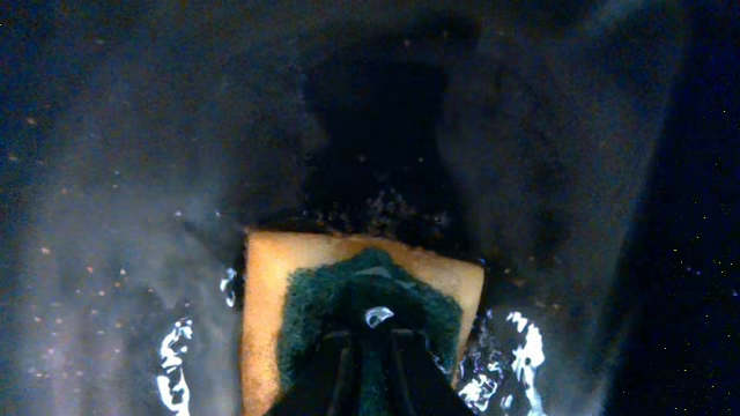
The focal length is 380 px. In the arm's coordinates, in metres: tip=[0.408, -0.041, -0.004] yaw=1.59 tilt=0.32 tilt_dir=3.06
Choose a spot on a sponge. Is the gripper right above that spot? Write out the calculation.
Sponge: at (272, 312)
Spot straight below the gripper: (369, 341)
Offset right in the image ≈ -0.022 m
Offset up in the image ≈ 0.012 m
Image right, in the arm's axes = (cos(yaw), sin(yaw)) = (cos(1.59), sin(1.59)) = (-0.019, 1.000)
Image up, in the arm's axes = (-sin(yaw), cos(yaw)) = (-1.000, -0.019)
Move = offset right · image right + offset up · image up = -0.022 · (-0.019, 1.000) + 0.012 · (-1.000, -0.019) = (-0.012, -0.022) m
New position = tip + move = (0.408, -0.041) + (-0.012, -0.022) = (0.396, -0.063) m
Distance to move = √((-0.012)² + (-0.022)²) = 0.025 m
Lined up (within 0.02 m)? 0.025 ≥ 0.02, so no
